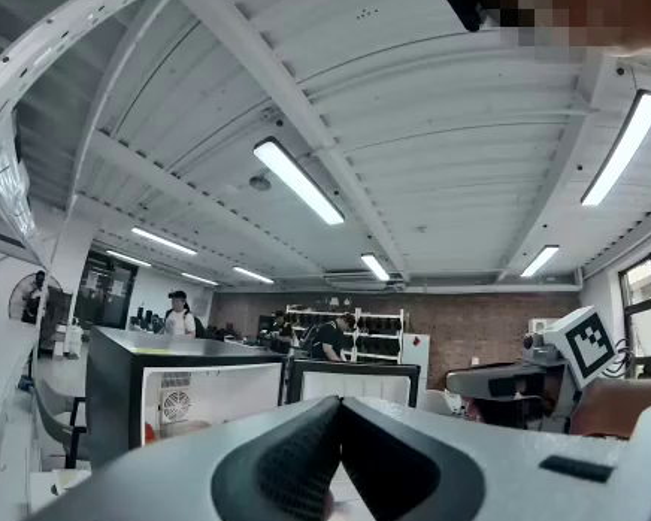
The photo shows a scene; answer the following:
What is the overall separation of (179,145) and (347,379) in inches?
102.04

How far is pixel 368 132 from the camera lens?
67.79 inches

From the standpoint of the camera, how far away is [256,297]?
516.3cm

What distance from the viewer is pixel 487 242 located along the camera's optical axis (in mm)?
2994

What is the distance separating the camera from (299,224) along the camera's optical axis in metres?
3.415

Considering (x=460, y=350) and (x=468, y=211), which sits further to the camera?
(x=460, y=350)

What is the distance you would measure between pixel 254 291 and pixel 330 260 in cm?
196.7

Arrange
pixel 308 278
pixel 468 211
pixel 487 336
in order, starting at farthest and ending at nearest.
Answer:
pixel 308 278 → pixel 487 336 → pixel 468 211

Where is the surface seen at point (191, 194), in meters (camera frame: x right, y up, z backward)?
(-1.750, 0.894, -2.730)

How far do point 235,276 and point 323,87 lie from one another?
450.7cm

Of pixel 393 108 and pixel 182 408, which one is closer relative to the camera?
pixel 182 408

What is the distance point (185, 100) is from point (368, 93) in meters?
1.419

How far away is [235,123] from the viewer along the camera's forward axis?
174.6 centimetres

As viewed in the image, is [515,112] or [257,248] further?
[257,248]

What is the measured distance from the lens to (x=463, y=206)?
2360mm

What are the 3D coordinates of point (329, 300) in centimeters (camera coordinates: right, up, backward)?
(8.0, -88.2, -487.3)

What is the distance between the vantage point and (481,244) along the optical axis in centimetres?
306.6

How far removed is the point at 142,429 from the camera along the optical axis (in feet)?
0.797

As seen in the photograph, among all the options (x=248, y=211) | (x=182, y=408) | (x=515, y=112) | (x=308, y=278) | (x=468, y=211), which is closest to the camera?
(x=182, y=408)

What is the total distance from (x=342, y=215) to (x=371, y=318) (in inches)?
113.40

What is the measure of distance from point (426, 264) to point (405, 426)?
15.170ft

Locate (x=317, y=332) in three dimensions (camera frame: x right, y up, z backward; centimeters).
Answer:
(-11.7, -98.3, -298.5)

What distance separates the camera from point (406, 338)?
4.166 meters
